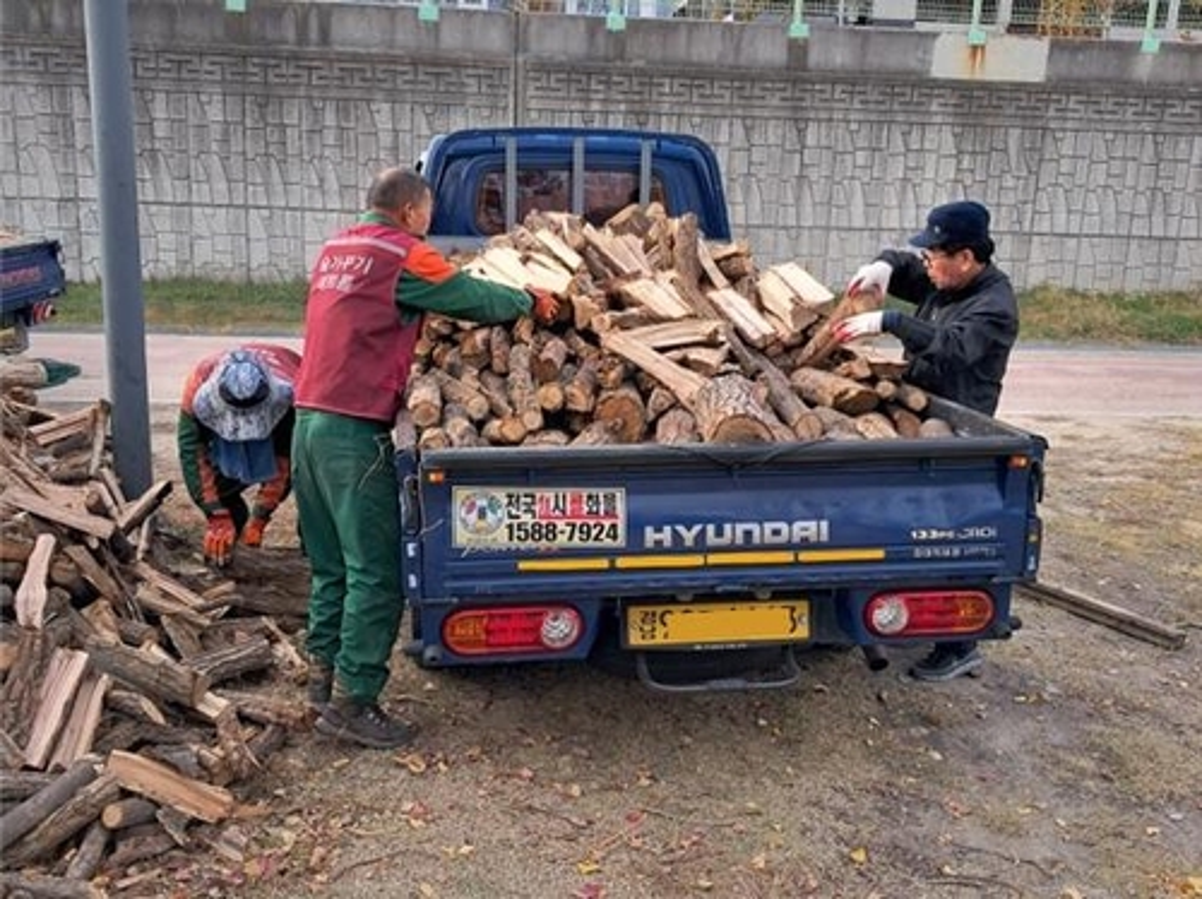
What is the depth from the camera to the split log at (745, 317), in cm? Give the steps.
Edges: (712, 288), (765, 348)
Physical size parallel to the image plane ~ 32.8 cm
Apparent size = sqrt((765 - 712)**2 + (348 - 288)**2) = 80 px
Focal length ~ 1180 px
Distance from the camera = focal length * physical size / apparent size = 1180 * 32.8 / 80 = 483.8 cm
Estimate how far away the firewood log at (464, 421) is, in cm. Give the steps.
Edges: (452, 399), (472, 447)
Physical size parallel to the image plane ~ 18.0 cm
Apparent size = sqrt((472 - 452)**2 + (447 - 399)**2) = 52 px
Distance from the camera = focal length * physical size / apparent size = 1180 * 18.0 / 52 = 408.5 cm
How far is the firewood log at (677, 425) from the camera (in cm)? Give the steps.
Edges: (654, 433), (698, 433)
Physical size parallel to the image plane ~ 15.5 cm
Apparent size = 698 - 654 = 44 px
Distance from the camera = focal length * physical size / apparent size = 1180 * 15.5 / 44 = 415.7 cm
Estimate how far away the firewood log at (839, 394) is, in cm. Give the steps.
Edges: (789, 378), (878, 405)
Physical size parallel to the image plane ~ 35.7 cm
Apparent size = sqrt((878 - 789)**2 + (405 - 378)**2) = 93 px
Distance from the camera = focal length * physical size / apparent size = 1180 * 35.7 / 93 = 453.0 cm
